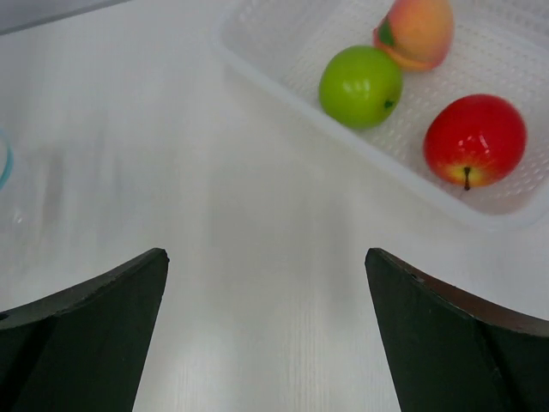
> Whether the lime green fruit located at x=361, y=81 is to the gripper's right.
yes
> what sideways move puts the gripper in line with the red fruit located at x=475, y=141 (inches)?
right: 6.6 in
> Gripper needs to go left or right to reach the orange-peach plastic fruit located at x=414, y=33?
right
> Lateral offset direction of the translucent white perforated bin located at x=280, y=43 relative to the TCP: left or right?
right
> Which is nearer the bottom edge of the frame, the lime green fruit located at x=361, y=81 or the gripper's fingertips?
the gripper's fingertips
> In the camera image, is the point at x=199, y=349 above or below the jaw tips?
below
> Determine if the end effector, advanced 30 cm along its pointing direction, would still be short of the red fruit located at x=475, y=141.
no
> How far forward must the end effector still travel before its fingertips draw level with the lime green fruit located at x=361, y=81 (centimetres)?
approx. 21.2 cm
